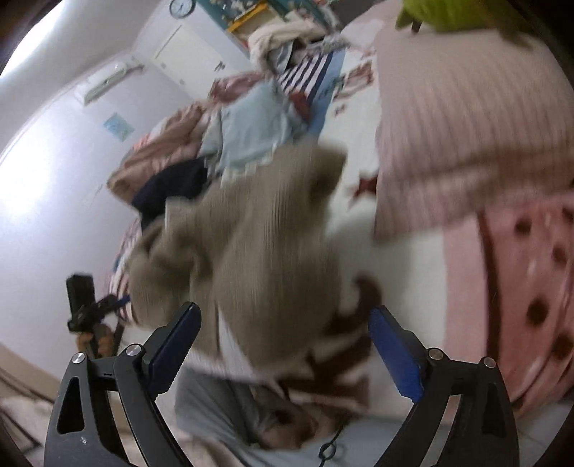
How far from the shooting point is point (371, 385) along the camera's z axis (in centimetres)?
12.0

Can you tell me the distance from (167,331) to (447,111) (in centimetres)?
21.9

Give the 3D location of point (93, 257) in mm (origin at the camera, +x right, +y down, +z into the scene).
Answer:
(-1955, 130, 1674)

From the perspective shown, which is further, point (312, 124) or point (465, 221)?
point (312, 124)

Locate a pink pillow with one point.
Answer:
(466, 119)

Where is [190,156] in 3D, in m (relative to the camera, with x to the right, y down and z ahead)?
(-0.439, -0.430, 0.942)

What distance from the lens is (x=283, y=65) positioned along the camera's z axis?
1360 millimetres

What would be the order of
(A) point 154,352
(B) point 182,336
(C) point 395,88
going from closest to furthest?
(A) point 154,352 → (B) point 182,336 → (C) point 395,88

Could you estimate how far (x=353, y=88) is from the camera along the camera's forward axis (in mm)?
367

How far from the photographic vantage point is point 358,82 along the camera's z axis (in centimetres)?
36.9

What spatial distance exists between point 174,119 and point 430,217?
1.435m

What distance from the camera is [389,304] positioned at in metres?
0.140

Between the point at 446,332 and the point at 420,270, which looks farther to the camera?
the point at 420,270

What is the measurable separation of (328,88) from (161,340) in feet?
2.021

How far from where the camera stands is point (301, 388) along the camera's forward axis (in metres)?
0.155

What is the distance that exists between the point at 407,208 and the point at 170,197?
53.8 cm

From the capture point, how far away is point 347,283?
17.3cm

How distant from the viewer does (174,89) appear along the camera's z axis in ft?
8.457
